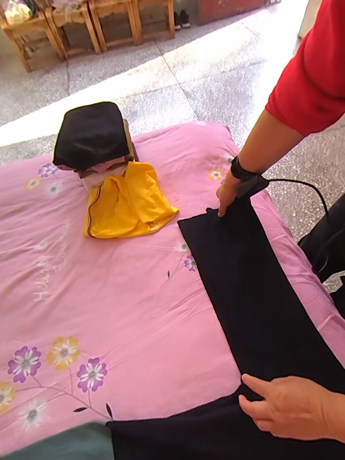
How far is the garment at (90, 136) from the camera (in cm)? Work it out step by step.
Opposite edges: (53, 151), (129, 151)
True span ~ 23.4 cm
Span in the image = 129 - 53 = 76 px
Focal length ~ 230 px
Distance from the camera = focal length * true span / span in the image = 230 * 23.4 / 76 = 70.8 cm
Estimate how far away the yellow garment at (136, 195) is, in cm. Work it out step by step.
Opposite edges: (86, 209), (178, 209)
True span ~ 27.1 cm
Span in the image = 178 - 86 = 92 px
Distance from the camera = focal length * true span / span in the image = 230 * 27.1 / 92 = 67.8 cm
